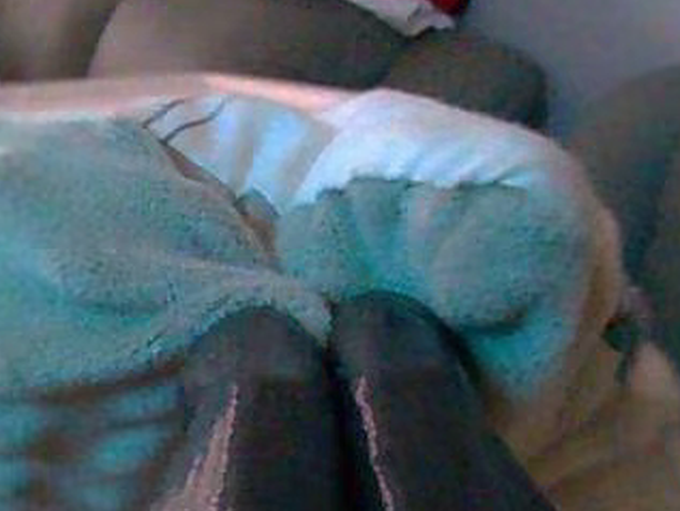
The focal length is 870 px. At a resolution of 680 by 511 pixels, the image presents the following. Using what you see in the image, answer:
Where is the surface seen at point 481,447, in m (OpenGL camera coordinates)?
(0.012, -0.016, -0.073)

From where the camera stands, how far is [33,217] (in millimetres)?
104

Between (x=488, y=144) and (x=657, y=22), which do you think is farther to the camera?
(x=657, y=22)

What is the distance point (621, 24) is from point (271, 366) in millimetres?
945

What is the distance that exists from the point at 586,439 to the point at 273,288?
47mm

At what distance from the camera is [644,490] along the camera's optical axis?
0.122m

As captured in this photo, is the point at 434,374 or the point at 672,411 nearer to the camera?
the point at 434,374

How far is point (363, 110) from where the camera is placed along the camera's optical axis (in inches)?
4.73

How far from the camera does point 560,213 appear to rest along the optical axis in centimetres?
9.4

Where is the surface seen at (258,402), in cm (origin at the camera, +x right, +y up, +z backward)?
(-0.7, -1.3, -7.3)

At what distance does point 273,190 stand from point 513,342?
40 mm

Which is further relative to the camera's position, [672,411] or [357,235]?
[672,411]

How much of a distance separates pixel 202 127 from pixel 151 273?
3.8cm

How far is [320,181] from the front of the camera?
111mm

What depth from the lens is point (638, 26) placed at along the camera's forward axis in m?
0.931

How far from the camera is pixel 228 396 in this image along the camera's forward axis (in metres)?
0.076

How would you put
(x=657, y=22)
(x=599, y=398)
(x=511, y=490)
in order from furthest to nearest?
(x=657, y=22) > (x=599, y=398) > (x=511, y=490)

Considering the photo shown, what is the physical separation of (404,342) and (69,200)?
48 millimetres

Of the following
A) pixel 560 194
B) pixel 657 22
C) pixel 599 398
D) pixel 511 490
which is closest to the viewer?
pixel 511 490

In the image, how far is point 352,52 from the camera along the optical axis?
1.009m

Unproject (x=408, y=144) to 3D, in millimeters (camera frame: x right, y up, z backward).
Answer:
(8, 13, -106)

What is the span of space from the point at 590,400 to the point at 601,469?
0.011 m

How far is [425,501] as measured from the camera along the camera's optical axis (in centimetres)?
6.5
